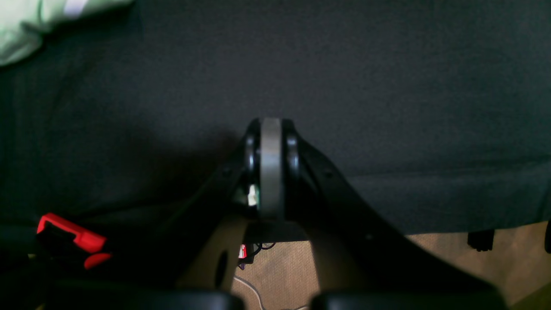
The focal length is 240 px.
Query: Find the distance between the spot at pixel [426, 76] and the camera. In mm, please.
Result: about 180 millimetres
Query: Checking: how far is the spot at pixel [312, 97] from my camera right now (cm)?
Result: about 18.1 centimetres
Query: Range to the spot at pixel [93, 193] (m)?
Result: about 0.191 metres
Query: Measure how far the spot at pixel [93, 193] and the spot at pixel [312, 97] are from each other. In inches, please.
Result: about 7.6 inches
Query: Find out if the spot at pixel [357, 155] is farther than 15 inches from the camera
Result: no
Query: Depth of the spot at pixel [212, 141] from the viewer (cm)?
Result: about 18.6 centimetres
